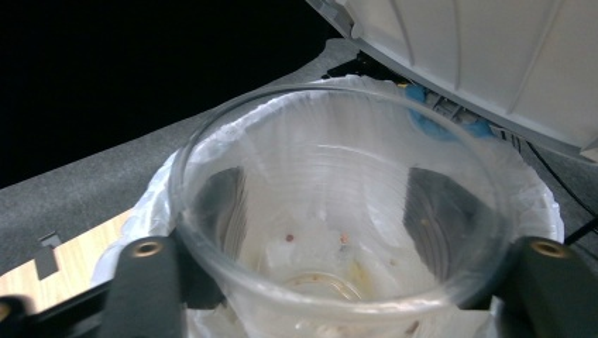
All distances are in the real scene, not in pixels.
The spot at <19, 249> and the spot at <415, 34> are 1427 mm apart.
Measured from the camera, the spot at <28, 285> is 375 mm away.
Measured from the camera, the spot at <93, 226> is 1132 mm away.
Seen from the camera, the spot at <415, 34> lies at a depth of 166 mm.
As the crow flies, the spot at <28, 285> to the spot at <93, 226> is 873 mm.
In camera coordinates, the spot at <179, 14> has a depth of 1000 mm.
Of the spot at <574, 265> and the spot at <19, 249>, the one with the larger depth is the spot at <19, 249>.
